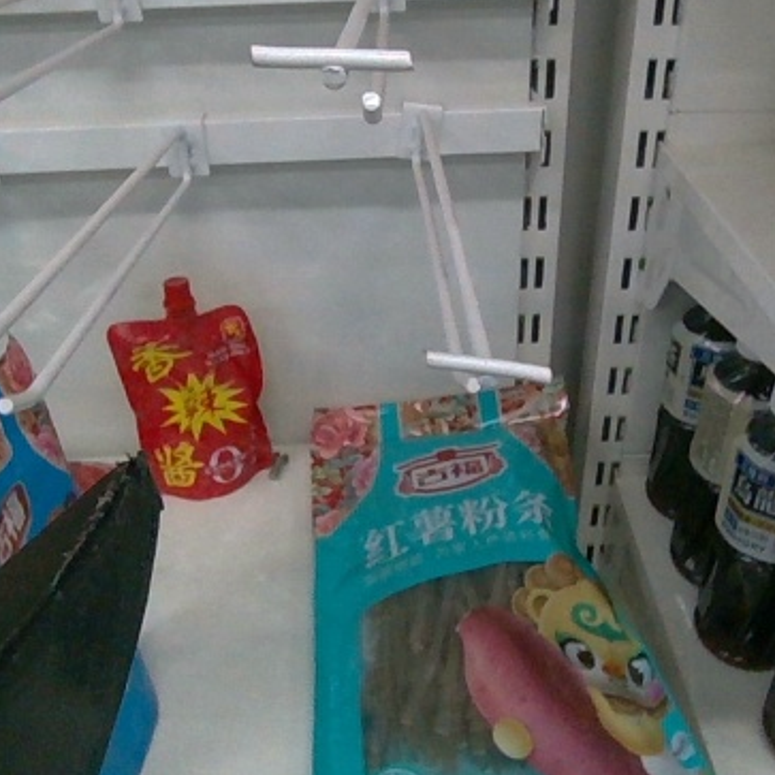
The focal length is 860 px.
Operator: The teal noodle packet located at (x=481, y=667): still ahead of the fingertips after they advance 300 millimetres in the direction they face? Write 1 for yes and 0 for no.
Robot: 0
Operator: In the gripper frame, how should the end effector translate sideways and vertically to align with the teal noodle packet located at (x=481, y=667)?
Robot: right: 22 millimetres, then down: 325 millimetres
